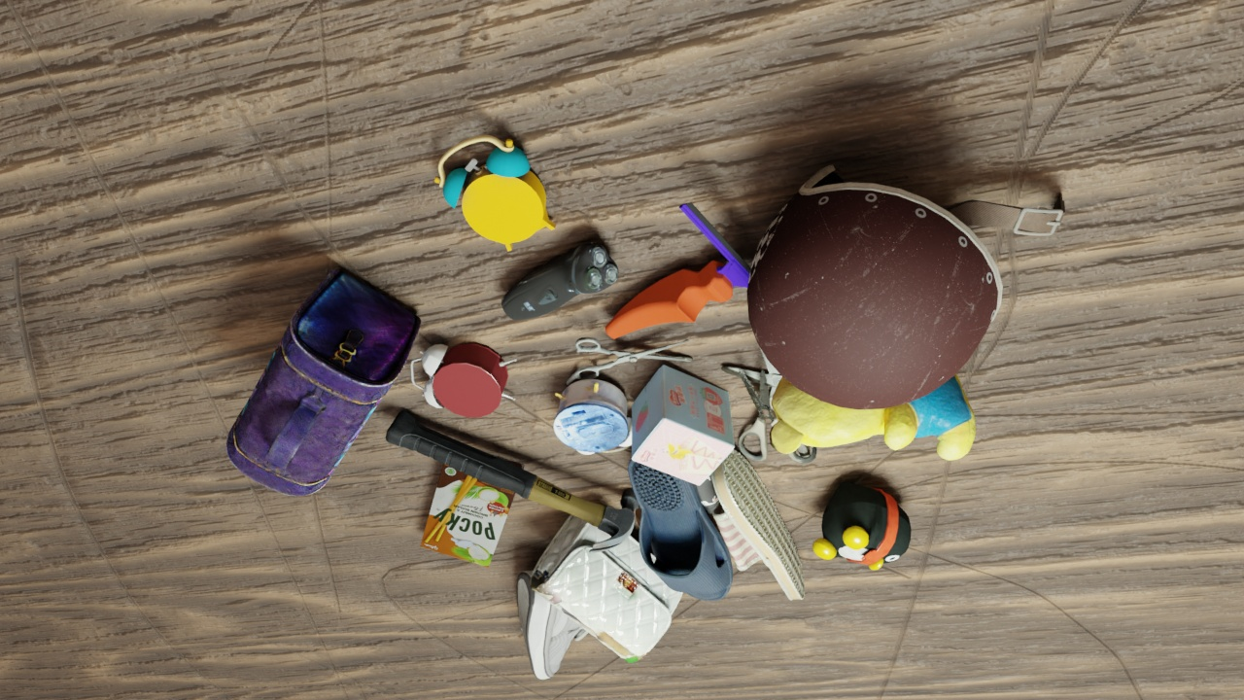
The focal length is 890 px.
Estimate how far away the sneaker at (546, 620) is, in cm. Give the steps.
Edges: (520, 574), (583, 636)
Physical size across the view ≈ 13.0 cm
Size in the image = √((583 - 520)² + (636 - 574)²) = 88 px
Distance = focal length · physical size / size in the image = 890 · 13.0 / 88 = 131.5 cm
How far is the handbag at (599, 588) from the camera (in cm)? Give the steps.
Edges: (552, 540), (666, 633)
Physical size across the view ≈ 19.6 cm
Size in the image = √((666 - 552)² + (633 - 540)²) = 147 px
Distance = focal length · physical size / size in the image = 890 · 19.6 / 147 = 118.7 cm
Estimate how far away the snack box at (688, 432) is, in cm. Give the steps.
Edges: (682, 371), (682, 480)
Physical size across the view ≈ 12.7 cm
Size in the image = 480 - 371 = 109 px
Distance = focal length · physical size / size in the image = 890 · 12.7 / 109 = 103.7 cm
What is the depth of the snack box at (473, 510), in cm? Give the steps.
Edges: (478, 480), (452, 557)
Physical size across the view ≈ 11.1 cm
Size in the image = √((478 - 452)² + (557 - 480)²) = 81 px
Distance = focal length · physical size / size in the image = 890 · 11.1 / 81 = 122.0 cm
